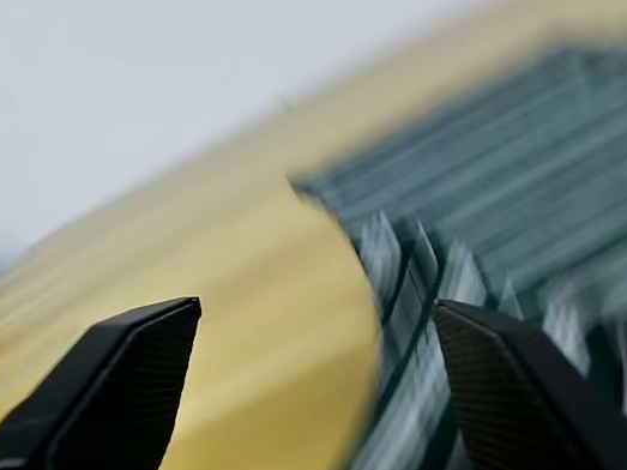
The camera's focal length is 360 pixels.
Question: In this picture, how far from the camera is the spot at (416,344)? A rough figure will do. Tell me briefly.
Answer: It's roughly 15 cm from the lens.

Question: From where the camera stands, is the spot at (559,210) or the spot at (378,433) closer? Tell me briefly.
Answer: That's the spot at (378,433).

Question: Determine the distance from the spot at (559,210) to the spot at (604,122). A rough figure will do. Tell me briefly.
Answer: About 10 cm.

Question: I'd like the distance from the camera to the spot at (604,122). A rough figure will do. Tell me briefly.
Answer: I'd estimate 24 cm.

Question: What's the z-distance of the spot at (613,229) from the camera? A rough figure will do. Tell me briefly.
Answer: The spot at (613,229) sits about 16 cm away.

